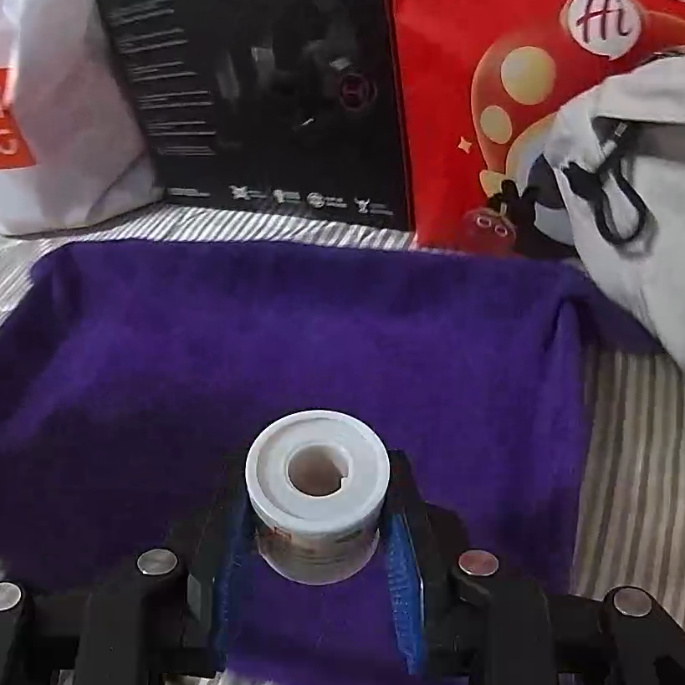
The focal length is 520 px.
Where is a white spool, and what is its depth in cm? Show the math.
Pixel: (319, 472)
Endpoints: (253, 509), (387, 483)
Apparent span = √((387 − 253)² + (509 − 483)²) = 136 px
Real span ≈ 2.7 cm
Distance = focal length × real span ÷ apparent span = 520 × 2.7 ÷ 136 = 10.3 cm
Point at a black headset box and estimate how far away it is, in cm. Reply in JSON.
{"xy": [240, 3], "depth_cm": 25.5}
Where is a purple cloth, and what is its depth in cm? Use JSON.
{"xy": [91, 422], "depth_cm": 26.6}
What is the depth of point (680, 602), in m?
0.149
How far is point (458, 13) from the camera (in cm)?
19.9
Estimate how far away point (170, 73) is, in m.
0.313
